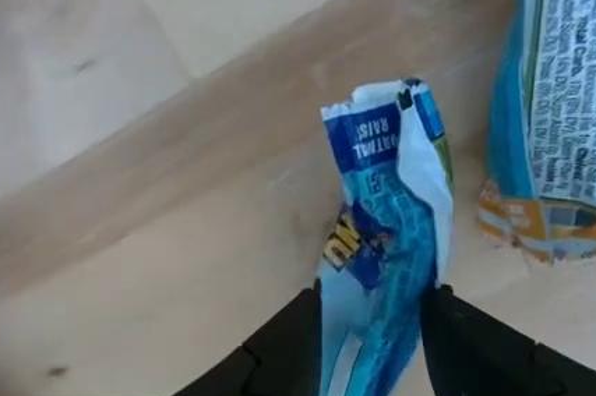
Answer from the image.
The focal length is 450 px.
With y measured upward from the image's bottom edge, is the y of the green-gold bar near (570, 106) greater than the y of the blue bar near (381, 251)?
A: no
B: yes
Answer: B
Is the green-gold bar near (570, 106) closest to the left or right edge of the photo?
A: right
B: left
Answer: A
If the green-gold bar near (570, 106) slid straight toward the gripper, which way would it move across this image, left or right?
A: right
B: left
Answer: B
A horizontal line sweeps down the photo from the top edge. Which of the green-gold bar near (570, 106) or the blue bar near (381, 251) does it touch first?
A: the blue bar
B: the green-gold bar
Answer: B
